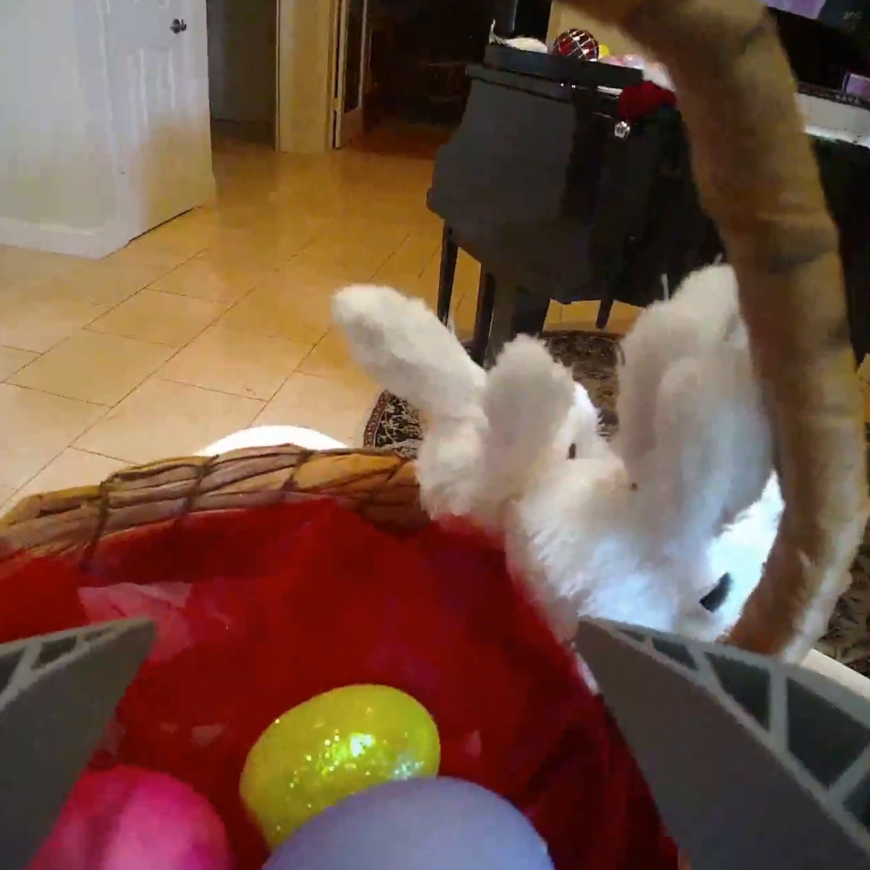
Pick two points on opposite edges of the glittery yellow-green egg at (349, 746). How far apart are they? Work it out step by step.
True size ≈ 4.1 cm
Opposite edges: (241, 797), (427, 710)
Apparent size = √((427 - 241)² + (797 - 710)²) = 205 px
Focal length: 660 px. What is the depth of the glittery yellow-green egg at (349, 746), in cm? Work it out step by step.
Depth = focal length × true size / apparent size = 660 × 4.1 / 205 = 13.2 cm
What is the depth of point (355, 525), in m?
0.202
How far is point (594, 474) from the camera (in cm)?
15.0
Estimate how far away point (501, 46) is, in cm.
109.0
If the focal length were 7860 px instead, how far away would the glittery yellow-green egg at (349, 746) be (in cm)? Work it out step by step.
Depth = focal length × true size / apparent size = 7860 × 4.1 / 205 = 157.2 cm
